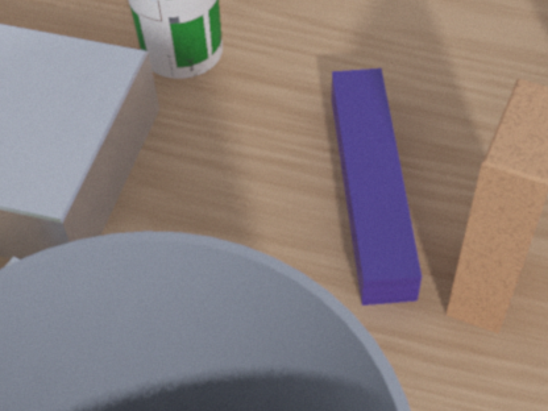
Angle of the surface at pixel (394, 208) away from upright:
90°
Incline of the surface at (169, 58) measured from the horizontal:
89°
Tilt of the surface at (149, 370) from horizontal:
85°
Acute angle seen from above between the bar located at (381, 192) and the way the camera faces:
2°
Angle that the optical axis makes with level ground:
53°
